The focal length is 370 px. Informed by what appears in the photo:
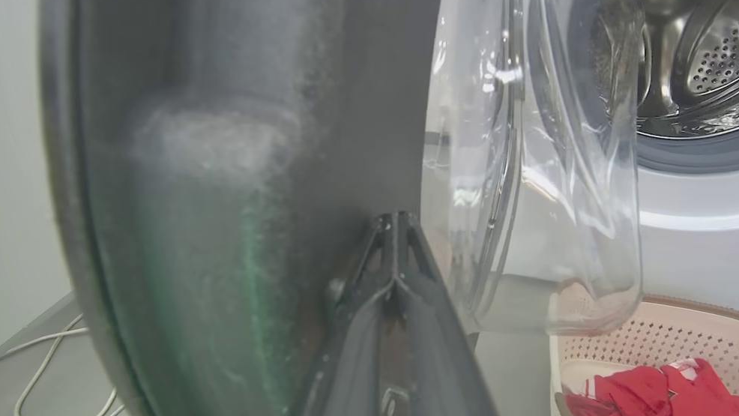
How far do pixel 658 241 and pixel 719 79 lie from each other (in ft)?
1.44

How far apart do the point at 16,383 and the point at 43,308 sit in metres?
0.15

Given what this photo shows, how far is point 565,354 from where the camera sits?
0.56 meters

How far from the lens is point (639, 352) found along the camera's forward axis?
0.54 meters

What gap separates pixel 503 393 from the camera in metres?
0.58

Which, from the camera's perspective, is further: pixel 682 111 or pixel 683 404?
pixel 682 111

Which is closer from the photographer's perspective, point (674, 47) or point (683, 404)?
point (683, 404)

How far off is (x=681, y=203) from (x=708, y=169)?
5.8cm

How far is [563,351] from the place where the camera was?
55.7cm

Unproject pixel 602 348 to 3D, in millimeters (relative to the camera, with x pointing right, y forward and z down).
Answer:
(372, 559, 227)

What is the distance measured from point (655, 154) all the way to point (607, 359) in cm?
33.6

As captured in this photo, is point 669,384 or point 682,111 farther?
point 682,111

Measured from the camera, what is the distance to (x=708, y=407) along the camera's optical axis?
418 mm

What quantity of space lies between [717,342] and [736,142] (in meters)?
0.29

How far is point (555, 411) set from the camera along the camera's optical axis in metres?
0.42

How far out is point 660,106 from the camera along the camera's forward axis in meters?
0.73

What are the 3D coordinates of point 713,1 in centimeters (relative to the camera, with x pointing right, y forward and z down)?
(63.1, 59.6, -38.1)

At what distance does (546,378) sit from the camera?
1.893 feet

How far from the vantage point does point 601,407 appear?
0.49 m

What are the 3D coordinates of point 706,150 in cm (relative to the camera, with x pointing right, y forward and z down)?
(43.6, 43.2, -7.5)

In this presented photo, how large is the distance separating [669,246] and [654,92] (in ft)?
1.34
